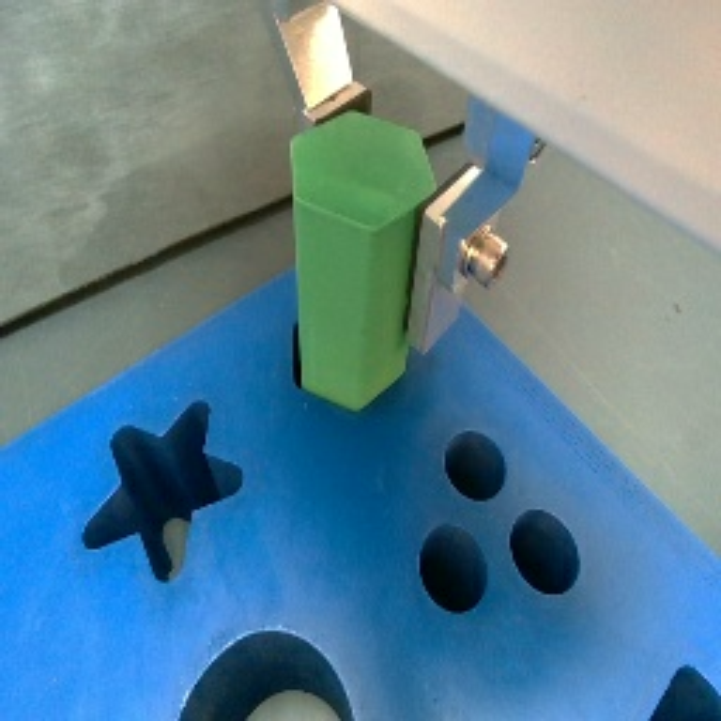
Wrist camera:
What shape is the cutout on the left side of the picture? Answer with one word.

Star

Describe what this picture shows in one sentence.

A gripper with metal fingers holds a green hexagonal peg over a blue board that has holes of different shapes cut into it.

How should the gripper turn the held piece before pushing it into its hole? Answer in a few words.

Line up its sides with the hole.

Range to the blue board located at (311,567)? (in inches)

around 4.9 in

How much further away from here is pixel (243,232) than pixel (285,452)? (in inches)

around 5.3 in

